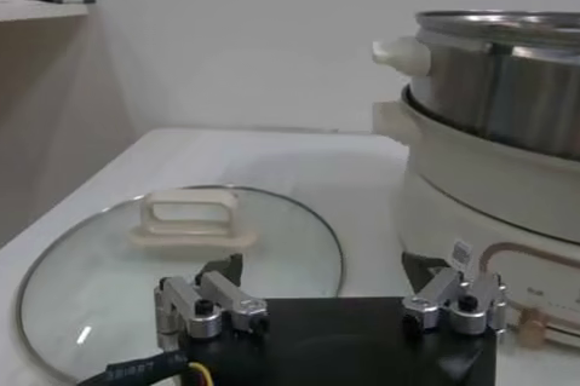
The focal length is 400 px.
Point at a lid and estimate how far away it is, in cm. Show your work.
Pixel: (85, 295)
Endpoints: (16, 319), (321, 218)
Apparent span = √((321 - 16)² + (319 - 218)²) = 321 px
True span ≈ 28.7 cm
Depth = focal length × true span / apparent span = 400 × 28.7 / 321 = 35.8 cm
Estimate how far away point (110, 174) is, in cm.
54.6
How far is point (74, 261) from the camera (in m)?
0.372
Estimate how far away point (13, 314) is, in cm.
31.3
